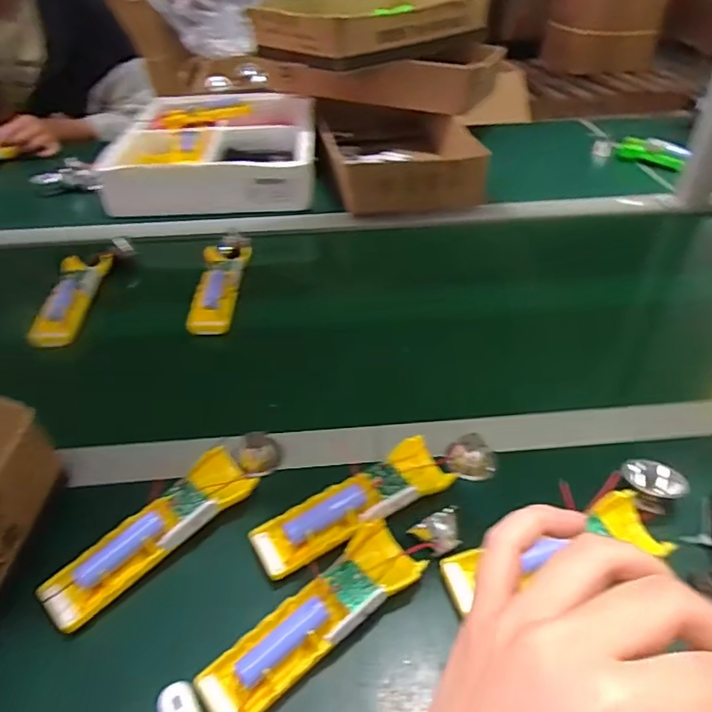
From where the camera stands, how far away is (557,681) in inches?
5.90

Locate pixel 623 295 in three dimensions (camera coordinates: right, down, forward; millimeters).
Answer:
(492, -112, 1043)

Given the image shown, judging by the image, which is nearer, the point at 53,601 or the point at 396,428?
the point at 53,601

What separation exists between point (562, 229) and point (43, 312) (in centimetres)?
84.9

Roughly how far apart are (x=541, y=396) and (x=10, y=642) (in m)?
0.924

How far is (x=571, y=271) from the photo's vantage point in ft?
3.445

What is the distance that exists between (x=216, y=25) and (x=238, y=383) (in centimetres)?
107.2

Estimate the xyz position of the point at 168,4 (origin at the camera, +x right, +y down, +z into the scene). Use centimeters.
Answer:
(-44.2, -83.1, 133.7)

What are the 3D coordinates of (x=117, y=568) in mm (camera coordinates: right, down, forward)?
(-170, 152, 405)

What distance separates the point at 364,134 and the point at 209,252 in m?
0.544

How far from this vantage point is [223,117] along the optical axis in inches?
40.68

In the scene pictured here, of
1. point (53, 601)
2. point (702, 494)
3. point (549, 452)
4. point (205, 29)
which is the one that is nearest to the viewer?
point (53, 601)

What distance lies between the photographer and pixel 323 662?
0.373m

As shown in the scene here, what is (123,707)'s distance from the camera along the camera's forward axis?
1.418 feet

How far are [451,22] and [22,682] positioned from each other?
109.9 centimetres

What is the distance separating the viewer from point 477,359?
1.049 m

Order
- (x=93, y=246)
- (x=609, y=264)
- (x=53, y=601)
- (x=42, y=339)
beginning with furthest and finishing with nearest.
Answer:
(x=609, y=264) > (x=93, y=246) > (x=42, y=339) > (x=53, y=601)

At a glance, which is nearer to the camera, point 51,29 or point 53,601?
point 53,601

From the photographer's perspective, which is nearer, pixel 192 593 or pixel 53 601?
pixel 53 601

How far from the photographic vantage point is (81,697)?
0.406m

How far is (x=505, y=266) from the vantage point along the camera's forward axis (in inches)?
41.30

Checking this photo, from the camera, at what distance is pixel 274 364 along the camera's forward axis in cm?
80.5

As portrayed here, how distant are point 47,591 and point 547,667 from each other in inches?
14.13
